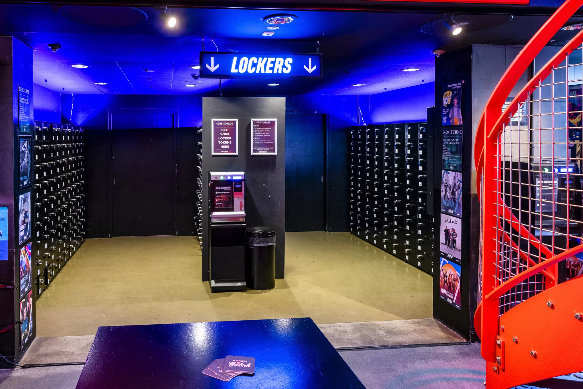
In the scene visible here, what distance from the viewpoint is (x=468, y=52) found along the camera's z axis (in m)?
4.21

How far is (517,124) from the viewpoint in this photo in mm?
4320

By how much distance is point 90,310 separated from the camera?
5.25 meters

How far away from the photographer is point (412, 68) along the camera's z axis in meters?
6.07

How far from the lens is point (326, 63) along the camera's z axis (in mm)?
5574

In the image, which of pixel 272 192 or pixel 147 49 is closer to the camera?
pixel 147 49

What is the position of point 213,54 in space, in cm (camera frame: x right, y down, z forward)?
(-61, -110, 393)

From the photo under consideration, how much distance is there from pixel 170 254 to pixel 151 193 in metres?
1.95

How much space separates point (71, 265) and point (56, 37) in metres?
4.16

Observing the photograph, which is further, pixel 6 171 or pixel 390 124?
pixel 390 124

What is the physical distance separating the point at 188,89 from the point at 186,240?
2.70 m

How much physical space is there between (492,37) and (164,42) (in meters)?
2.80

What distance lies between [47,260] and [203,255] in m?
1.92

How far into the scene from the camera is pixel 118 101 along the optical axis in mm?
9367

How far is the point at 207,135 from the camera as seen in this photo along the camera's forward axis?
241 inches

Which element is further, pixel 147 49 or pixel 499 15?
pixel 147 49

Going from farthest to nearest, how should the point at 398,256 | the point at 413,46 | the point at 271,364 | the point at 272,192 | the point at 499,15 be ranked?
the point at 398,256 → the point at 272,192 → the point at 413,46 → the point at 499,15 → the point at 271,364

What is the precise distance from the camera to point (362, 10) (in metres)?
3.27

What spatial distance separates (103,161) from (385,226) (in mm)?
5319

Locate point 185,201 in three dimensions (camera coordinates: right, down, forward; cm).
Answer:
(-202, 13, 946)

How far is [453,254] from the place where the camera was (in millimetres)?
4535

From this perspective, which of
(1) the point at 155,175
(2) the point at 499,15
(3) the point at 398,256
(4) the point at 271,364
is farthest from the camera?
(1) the point at 155,175

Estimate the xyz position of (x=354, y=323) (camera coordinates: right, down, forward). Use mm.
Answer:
(609, 1235, 4770)
